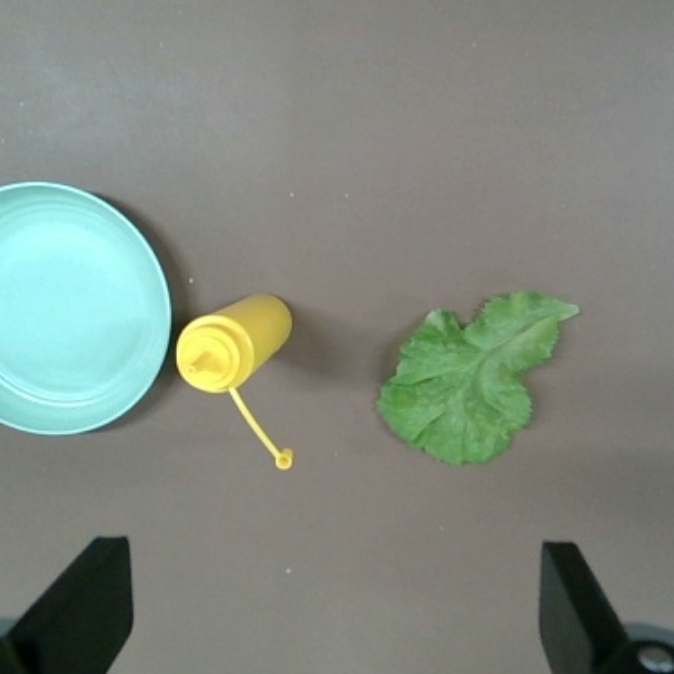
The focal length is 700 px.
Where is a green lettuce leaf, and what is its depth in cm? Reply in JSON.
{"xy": [458, 400], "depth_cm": 55.0}
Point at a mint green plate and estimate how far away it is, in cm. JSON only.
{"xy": [45, 301], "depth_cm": 55.7}
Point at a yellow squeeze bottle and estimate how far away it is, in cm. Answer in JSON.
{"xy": [226, 345], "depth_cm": 40.7}
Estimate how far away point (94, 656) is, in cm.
13.2
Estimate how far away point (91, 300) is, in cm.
55.5
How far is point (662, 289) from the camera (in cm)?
54.1
